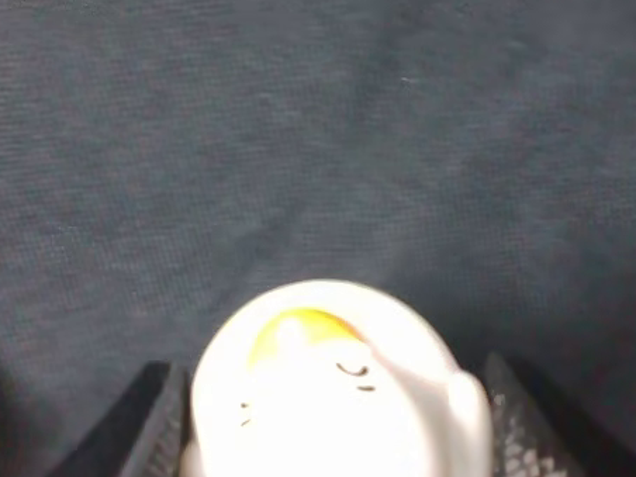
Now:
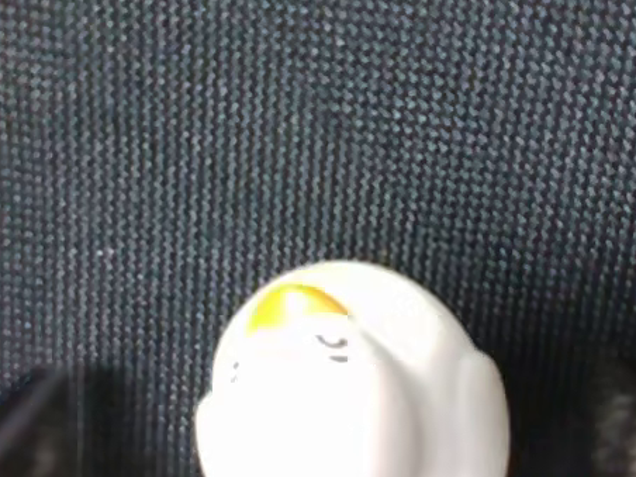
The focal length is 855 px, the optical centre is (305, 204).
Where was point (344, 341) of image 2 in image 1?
moved
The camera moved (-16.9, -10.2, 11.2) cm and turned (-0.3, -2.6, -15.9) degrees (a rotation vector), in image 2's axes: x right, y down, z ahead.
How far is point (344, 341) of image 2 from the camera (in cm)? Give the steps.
In image 1: it moved, so can't triangulate
Estimated depth: about 10.4 cm
